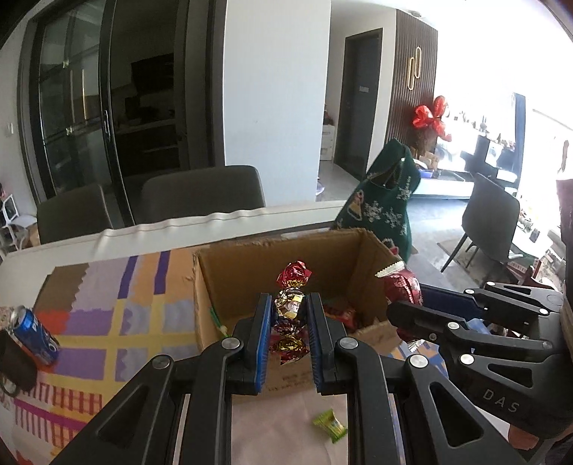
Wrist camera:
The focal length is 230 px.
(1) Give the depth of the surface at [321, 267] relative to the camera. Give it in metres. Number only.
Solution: 0.32
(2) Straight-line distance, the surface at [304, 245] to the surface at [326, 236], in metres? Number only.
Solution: 0.03
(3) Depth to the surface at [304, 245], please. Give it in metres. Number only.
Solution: 0.28
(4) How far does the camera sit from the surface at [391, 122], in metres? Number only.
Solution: 2.08
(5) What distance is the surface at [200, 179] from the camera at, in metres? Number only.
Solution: 0.61
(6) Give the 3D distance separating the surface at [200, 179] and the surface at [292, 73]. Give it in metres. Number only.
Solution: 0.89
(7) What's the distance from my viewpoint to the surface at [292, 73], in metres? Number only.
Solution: 1.05
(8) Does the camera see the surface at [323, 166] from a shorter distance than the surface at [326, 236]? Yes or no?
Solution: No
